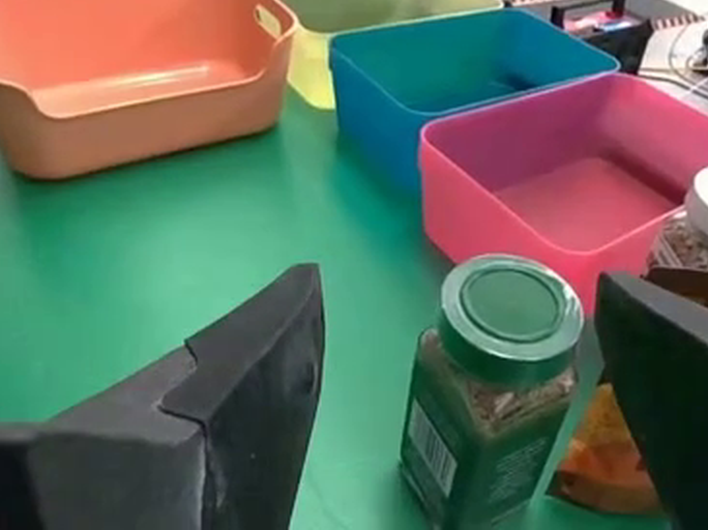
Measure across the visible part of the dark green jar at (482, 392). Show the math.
True size ~ 5.4 cm
Edge pixels: (410, 382), (569, 406)
Apparent size = sqrt((569 - 410)**2 + (406 - 382)**2) = 161 px
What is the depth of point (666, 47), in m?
3.001
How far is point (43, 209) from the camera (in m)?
0.370
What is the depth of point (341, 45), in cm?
44.3
